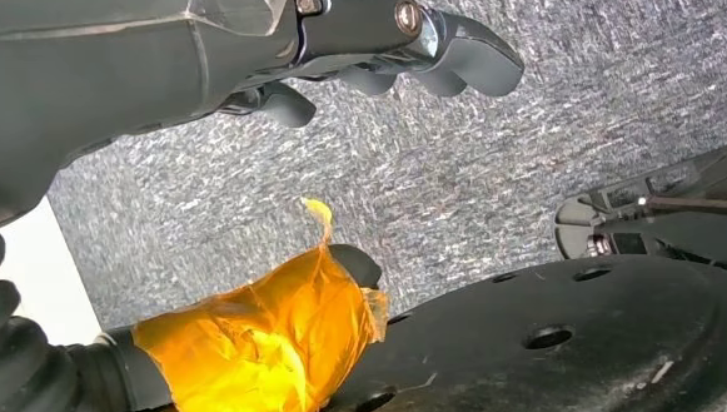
the surface at (672, 387) depth ... 7.2cm.
measured distance the surface at (70, 229) to the surface at (672, 387) ... 117.3cm.
the surface at (79, 311) depth from viewpoint ... 108.4cm.
distance between the surface at (566, 112) and the surface at (507, 233) ... 15.3cm.
estimated 3D distance, the surface at (459, 127) to the surface at (79, 311) ... 87.0cm.
deeper object, the surface at (507, 233) vs the surface at (197, 193) ... The surface at (197, 193).
range delta the surface at (70, 229) minus the surface at (566, 112) ... 49.9cm.
the surface at (459, 127) camera range ... 63.7cm.
